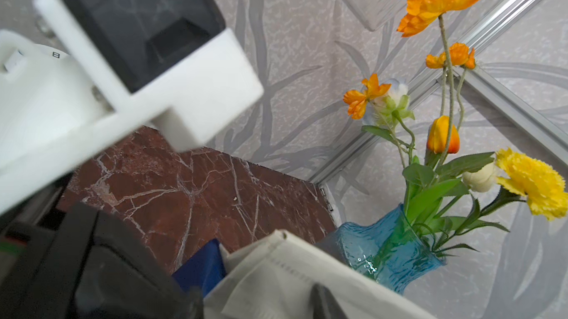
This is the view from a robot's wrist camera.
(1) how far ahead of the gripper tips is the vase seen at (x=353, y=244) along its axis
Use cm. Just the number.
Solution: 22.5
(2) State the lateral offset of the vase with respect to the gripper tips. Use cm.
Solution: right 13.2
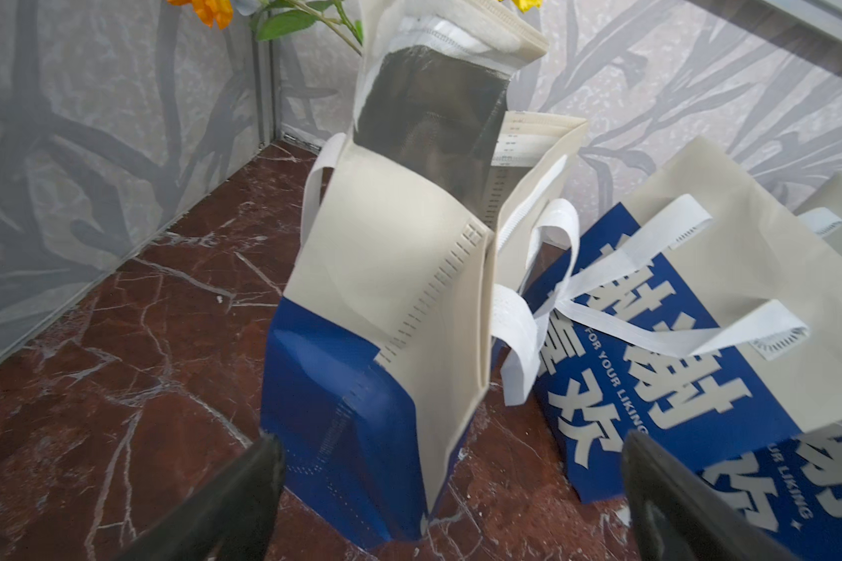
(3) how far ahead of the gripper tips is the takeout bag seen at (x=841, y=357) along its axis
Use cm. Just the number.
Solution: 8.9
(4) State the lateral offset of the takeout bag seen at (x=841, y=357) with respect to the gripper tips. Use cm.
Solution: right 22.9
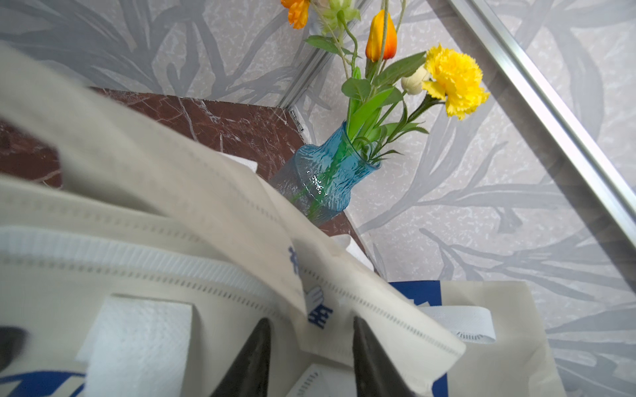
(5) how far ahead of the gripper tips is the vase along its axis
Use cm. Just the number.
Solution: 26.1
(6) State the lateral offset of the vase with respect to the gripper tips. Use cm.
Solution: right 1.3
